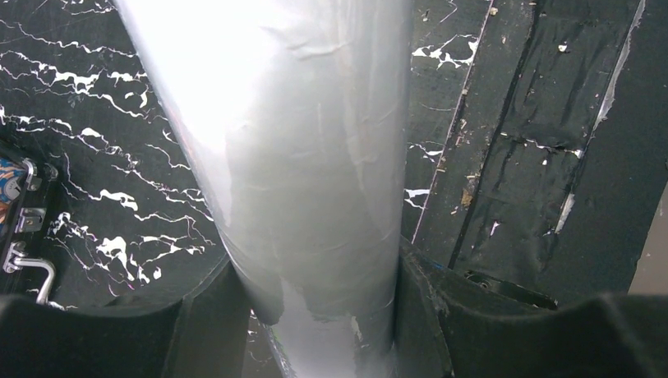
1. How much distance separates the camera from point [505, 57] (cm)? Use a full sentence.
From where the picture was taken, point [505, 57] is about 29.3 cm away.
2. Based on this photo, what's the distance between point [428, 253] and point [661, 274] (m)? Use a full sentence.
Taking depth into account, point [428, 253] and point [661, 274] are 0.162 m apart.
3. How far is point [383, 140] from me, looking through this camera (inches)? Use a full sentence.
The range from the camera to point [383, 140] is 2.9 in.
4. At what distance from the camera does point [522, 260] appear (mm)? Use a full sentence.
Along the camera's viewing axis, point [522, 260] is 281 mm out.
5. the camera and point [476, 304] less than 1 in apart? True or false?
False
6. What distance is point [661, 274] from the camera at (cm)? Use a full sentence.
From where the picture was taken, point [661, 274] is about 25.8 cm away.
